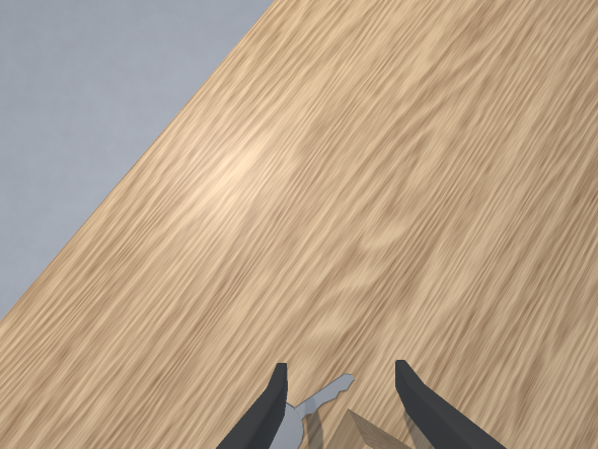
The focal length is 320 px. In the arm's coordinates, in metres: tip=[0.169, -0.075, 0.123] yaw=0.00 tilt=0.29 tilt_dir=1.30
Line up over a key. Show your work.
Key: pixel (295, 417)
Where the gripper would land: (326, 351)
Error right in the picture ≈ -0.018 m
Error up in the picture ≈ -0.031 m
Picture right, in the arm's axes = (cos(yaw), sin(yaw)) = (cos(0.00), sin(0.00)) = (1.000, 0.000)
Picture up, in the arm's axes = (-sin(yaw), cos(yaw)) = (0.000, 1.000)
Move = error right · picture right + error up · picture up = -0.018 · (1.000, 0.000) + (-0.031) · (0.000, 1.000) = (-0.018, -0.031) m
New position = tip + move = (0.169, -0.075) + (-0.018, -0.031) = (0.151, -0.106) m
Length of the move = √((-0.018)² + (-0.031)²) = 0.036 m
Lined up to begin with (within 0.02 m)? 0.036 ≥ 0.02, so no
